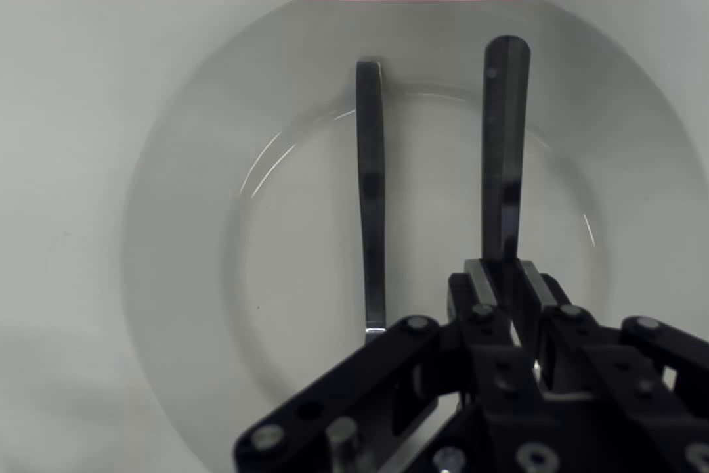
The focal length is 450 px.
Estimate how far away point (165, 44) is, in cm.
21.1
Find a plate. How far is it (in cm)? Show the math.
Position in the image: (244, 258)
Opposite edges: (123, 275), (678, 119)
Size in pixels = sqrt((678 - 123)^2 + (275 - 119)^2) = 577 px
True size ≈ 24.8 cm
Distance from the camera = focal length * true size / size in pixels = 450 * 24.8 / 577 = 19.3 cm
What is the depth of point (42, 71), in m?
0.215
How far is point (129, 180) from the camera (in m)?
0.219
